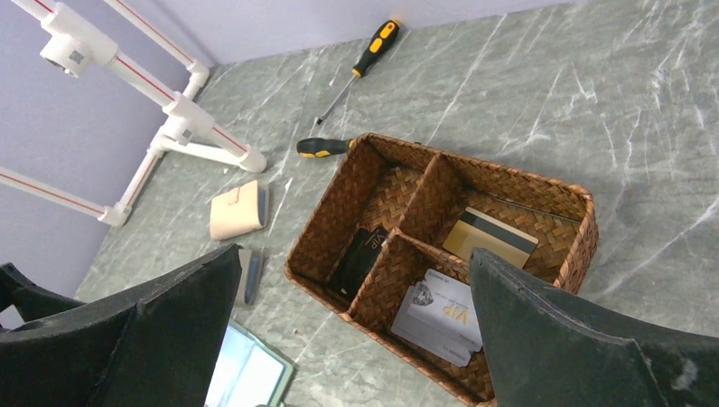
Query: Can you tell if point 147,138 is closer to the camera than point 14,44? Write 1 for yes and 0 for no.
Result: 0
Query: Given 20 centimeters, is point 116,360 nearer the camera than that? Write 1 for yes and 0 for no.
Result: 1
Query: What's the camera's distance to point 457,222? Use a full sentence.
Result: Relative to the camera, point 457,222 sits at a depth of 43.5 centimeters.
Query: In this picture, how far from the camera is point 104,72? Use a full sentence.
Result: Along the camera's viewing axis, point 104,72 is 85.5 centimeters out.
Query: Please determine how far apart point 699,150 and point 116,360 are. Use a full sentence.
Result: The Euclidean distance from point 699,150 to point 116,360 measures 44.9 centimeters.
